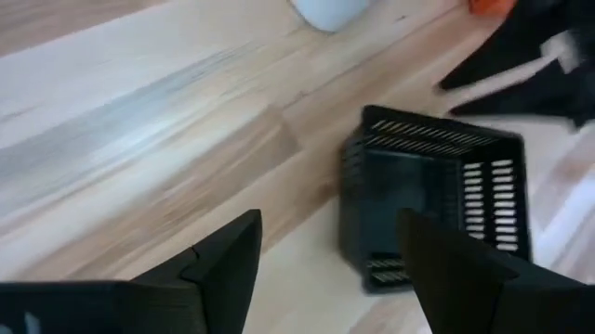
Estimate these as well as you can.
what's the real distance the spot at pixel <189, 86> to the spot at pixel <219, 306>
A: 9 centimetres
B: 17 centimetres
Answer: B: 17 centimetres
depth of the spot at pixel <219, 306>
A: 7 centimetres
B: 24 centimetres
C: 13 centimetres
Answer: A: 7 centimetres
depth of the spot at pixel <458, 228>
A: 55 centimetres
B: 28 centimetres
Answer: B: 28 centimetres
